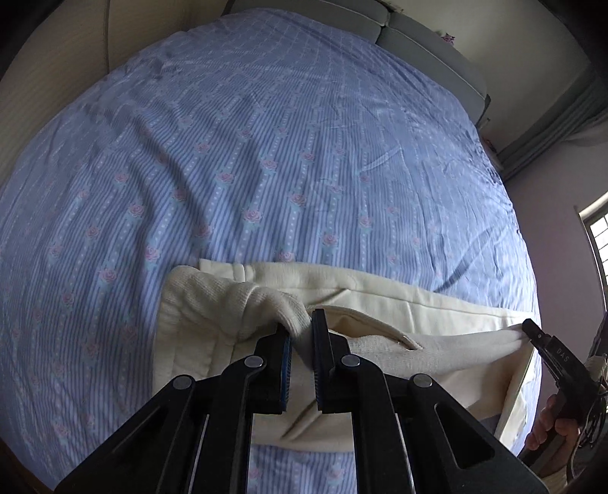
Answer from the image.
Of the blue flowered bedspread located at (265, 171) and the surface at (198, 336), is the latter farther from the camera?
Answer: No
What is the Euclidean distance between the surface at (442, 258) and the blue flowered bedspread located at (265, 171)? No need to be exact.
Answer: 331 mm
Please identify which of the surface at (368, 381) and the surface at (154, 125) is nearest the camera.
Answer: The surface at (368, 381)
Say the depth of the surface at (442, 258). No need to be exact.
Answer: 365 mm
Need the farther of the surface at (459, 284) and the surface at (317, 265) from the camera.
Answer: The surface at (459, 284)
